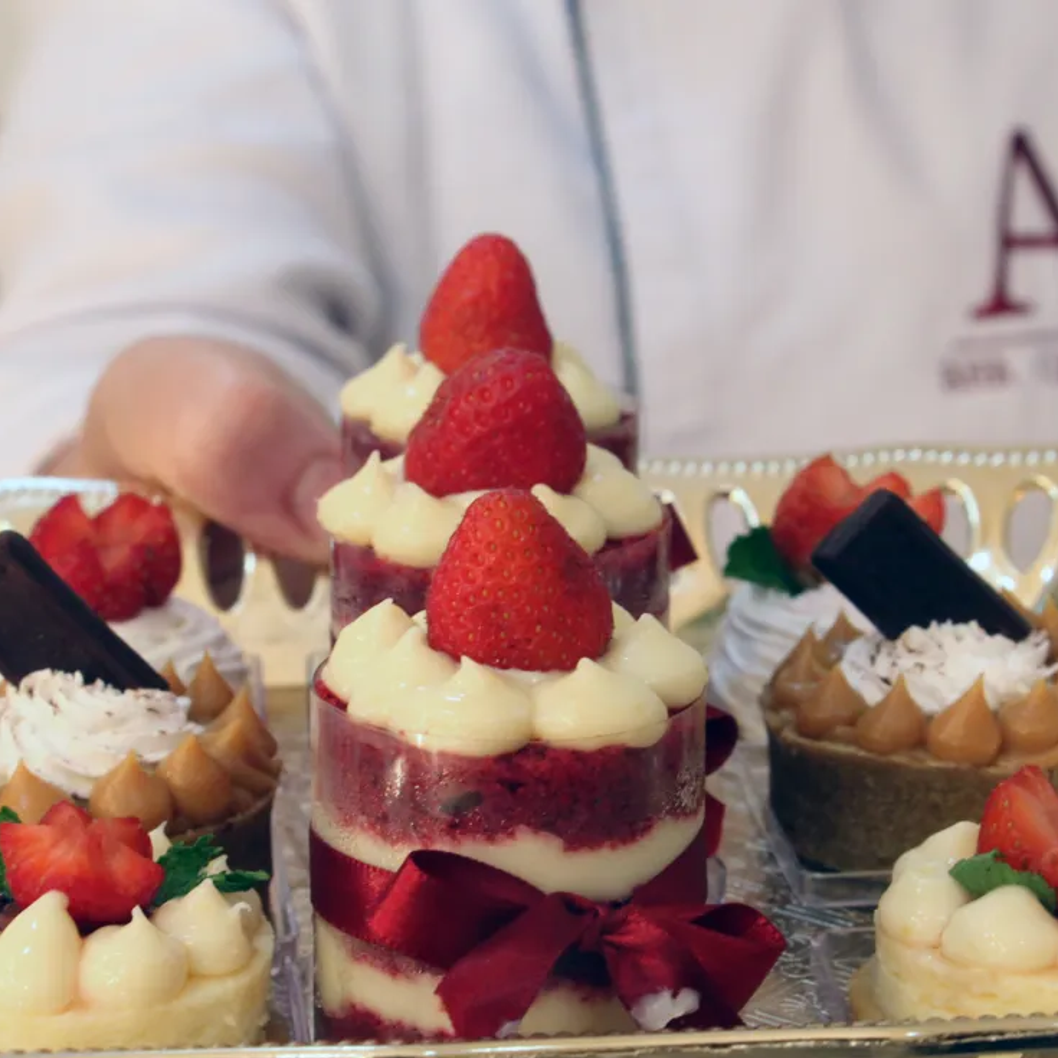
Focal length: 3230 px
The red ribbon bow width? 8.4 cm
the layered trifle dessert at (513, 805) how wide 7.2 cm
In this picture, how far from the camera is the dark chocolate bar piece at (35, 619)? 68.4 cm
